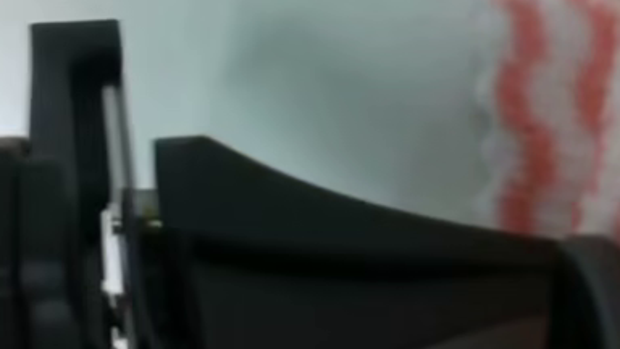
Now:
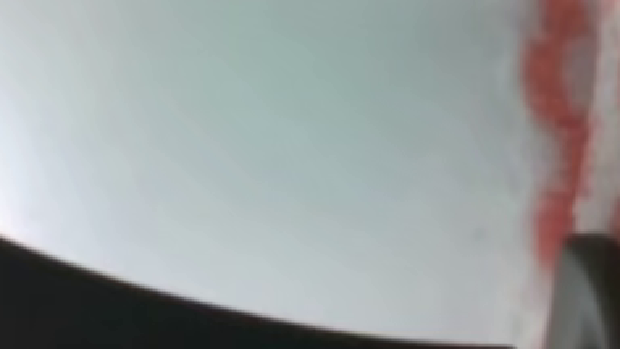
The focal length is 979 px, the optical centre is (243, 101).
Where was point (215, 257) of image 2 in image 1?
hidden
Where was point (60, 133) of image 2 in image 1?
hidden
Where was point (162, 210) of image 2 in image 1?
hidden
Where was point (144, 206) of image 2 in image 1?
hidden
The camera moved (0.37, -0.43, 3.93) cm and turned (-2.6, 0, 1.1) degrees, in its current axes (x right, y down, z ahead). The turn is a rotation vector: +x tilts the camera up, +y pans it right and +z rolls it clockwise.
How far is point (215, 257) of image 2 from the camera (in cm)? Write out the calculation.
Same point in image 1: hidden, so can't triangulate
Depth ≈ 18.1 cm
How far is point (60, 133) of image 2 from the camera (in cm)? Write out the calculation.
Same point in image 1: hidden, so can't triangulate
Depth ≈ 19.5 cm
